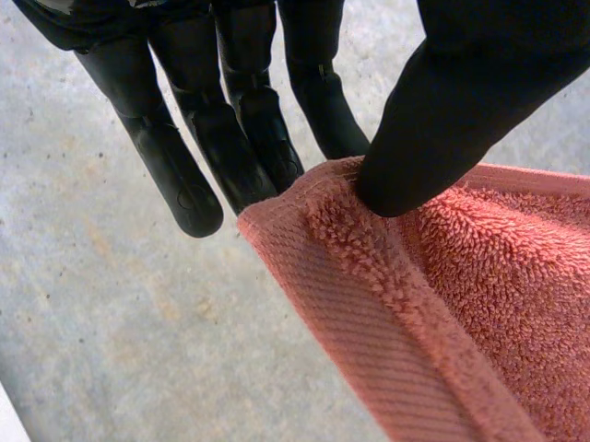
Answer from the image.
What's the distance from my viewpoint to the spot at (187, 252)? (in cm)
64.6

what is distance of the spot at (261, 342) to the camera
(in cm)
63.6

How far does the camera sit from the spot at (328, 419)? (in cm)
62.9

Can you tell how far the spot at (272, 335) is from the camera? (in cm)
64.1

How far does the spot at (171, 287) lie from the point of view of this shot? (in cm)
63.0

